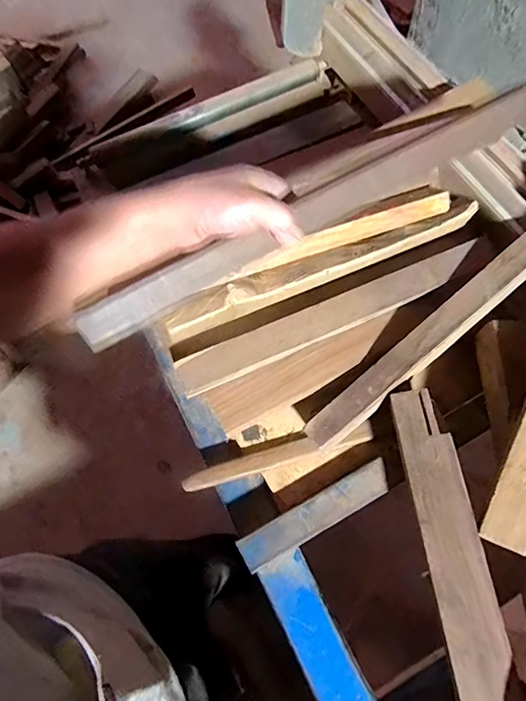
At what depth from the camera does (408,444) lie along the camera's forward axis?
19.36 inches

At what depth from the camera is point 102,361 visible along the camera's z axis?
1445 millimetres

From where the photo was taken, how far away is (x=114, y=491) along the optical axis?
4.737 feet

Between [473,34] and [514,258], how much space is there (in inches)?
41.36

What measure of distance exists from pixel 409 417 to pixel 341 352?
0.375ft

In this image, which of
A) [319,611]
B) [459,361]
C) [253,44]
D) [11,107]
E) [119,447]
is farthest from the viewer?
[253,44]

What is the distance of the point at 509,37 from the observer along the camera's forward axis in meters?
1.12

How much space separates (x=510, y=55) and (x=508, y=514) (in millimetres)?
1228

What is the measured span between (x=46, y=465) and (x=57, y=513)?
15.3 cm

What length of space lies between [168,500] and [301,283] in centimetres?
114.8

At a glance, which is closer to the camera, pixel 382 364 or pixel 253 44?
pixel 382 364

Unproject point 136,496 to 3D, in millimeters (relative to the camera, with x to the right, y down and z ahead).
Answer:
(-423, 488, 1450)

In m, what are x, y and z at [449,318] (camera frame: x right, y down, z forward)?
(0.220, -0.038, 0.511)

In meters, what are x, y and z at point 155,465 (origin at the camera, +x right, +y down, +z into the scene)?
(-0.367, 0.394, 1.482)

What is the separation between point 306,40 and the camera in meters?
0.78

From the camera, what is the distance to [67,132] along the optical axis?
1.85 m

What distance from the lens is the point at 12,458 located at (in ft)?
4.47

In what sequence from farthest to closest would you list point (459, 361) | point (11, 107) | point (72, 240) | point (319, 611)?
point (11, 107) > point (459, 361) > point (319, 611) > point (72, 240)

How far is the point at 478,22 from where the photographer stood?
116.8 cm

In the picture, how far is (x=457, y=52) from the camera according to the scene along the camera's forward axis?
1.24m

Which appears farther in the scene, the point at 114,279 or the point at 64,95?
the point at 64,95

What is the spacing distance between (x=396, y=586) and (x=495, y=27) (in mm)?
1495

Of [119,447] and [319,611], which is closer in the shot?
[319,611]
